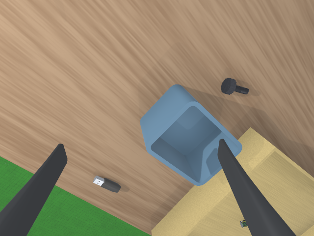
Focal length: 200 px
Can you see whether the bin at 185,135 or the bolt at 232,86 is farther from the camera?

bin

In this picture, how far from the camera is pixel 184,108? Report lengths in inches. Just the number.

7.6

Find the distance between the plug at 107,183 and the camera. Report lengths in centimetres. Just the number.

27.5

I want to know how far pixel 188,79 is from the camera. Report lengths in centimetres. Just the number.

24.3

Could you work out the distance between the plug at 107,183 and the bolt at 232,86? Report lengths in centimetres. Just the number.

20.2

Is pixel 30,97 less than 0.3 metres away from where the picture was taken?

yep

